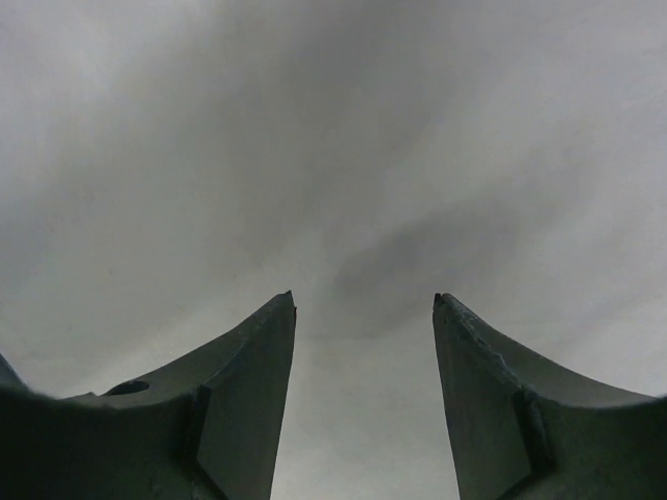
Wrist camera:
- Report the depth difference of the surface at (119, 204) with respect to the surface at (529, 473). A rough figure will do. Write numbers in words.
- twelve centimetres
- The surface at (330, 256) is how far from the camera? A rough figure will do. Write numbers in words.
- eighteen centimetres
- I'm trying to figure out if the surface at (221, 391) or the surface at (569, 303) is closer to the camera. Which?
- the surface at (221, 391)
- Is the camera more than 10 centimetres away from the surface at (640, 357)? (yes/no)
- yes
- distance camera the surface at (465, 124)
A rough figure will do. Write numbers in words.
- seventeen centimetres
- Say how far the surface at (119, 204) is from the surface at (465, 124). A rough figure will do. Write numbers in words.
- fourteen centimetres
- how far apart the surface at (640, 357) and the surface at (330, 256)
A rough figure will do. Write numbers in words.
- thirteen centimetres
